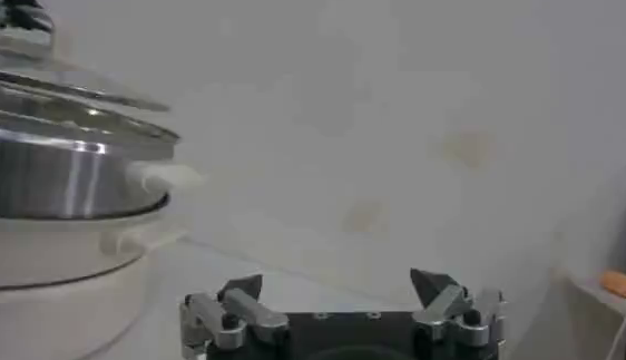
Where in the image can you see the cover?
[69, 85]

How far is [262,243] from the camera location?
2.268 ft

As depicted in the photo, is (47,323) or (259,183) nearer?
(47,323)

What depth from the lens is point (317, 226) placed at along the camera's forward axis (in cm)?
68.0

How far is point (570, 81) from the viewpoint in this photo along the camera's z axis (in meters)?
0.619

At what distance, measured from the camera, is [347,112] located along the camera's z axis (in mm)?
656

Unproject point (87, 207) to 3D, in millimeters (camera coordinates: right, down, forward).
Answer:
(-182, 23, 294)

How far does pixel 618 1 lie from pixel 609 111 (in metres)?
0.181

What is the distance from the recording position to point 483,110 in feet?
2.085

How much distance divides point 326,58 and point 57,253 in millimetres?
508

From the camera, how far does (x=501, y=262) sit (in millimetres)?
661

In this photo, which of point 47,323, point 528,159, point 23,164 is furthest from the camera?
point 528,159

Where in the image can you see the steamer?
(58,166)

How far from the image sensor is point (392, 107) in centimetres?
64.8

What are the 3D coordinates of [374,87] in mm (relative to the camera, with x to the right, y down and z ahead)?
(110, -163, 648)

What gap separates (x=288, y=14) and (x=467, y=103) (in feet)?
1.156

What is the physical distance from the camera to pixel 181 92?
69.3 cm

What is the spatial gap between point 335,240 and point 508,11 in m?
0.498

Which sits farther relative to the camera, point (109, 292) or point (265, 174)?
point (265, 174)
